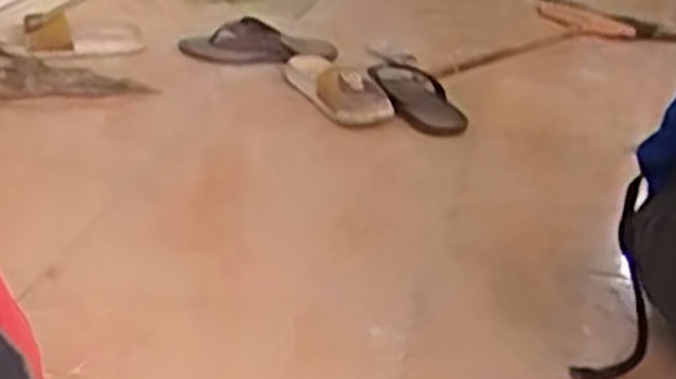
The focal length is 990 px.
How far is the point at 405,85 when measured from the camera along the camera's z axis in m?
1.73

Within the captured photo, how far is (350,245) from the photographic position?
1.24 m

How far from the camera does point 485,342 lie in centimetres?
105.6

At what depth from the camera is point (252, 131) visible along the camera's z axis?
160.1cm

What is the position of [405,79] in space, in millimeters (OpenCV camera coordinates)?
(118, -191, 1747)

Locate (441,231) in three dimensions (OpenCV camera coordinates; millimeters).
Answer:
(130, 53, 1256)

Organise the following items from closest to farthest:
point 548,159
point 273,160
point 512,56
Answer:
point 273,160
point 548,159
point 512,56

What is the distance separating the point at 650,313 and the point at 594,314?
0.404ft

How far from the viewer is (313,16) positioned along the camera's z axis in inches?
87.05

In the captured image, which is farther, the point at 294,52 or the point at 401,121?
the point at 294,52

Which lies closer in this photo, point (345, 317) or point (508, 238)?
point (345, 317)

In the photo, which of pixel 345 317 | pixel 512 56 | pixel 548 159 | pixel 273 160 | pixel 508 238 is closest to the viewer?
pixel 345 317

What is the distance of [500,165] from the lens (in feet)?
5.08

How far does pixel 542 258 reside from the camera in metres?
1.26

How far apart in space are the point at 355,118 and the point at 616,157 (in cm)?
43.9

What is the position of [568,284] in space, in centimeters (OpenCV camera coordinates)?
(27.4, 11.3, 119.1)

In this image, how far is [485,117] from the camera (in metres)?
1.66

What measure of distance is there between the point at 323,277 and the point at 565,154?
2.169 feet

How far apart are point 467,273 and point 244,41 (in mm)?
824

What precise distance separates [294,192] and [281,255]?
0.18 meters

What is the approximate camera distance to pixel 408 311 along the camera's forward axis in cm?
108.9

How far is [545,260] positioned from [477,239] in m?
0.09
